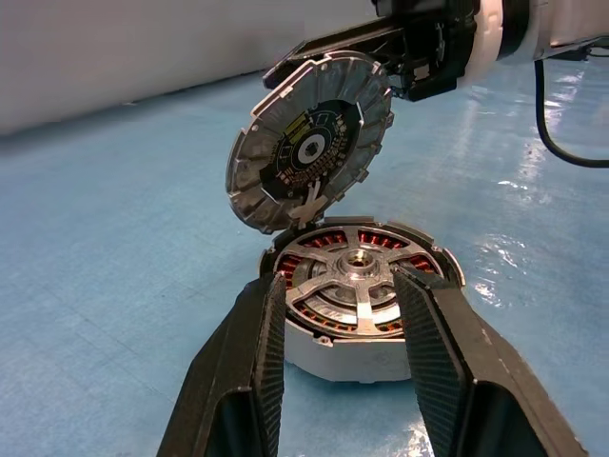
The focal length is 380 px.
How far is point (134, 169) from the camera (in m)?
0.341
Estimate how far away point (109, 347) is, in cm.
18.2
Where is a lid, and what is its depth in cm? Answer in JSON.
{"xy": [309, 145], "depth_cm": 16.7}
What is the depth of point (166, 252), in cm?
24.0
